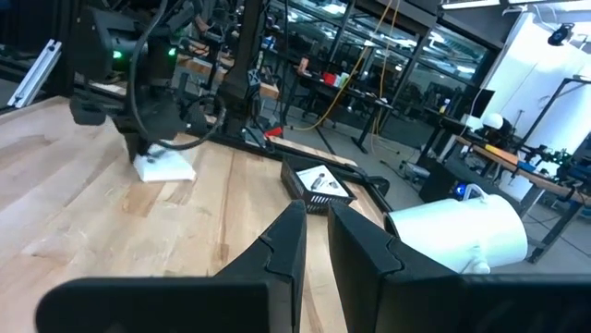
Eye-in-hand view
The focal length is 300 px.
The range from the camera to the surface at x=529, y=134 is 3.64m.
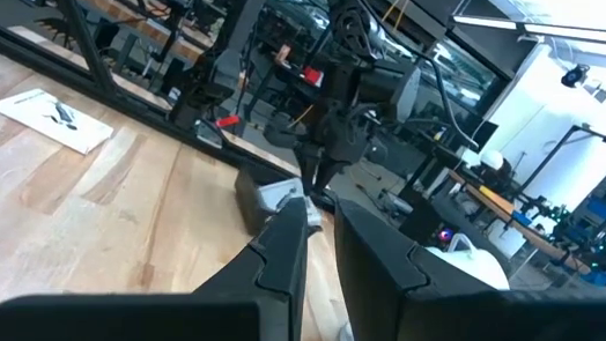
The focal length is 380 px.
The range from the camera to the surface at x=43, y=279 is 0.30m.
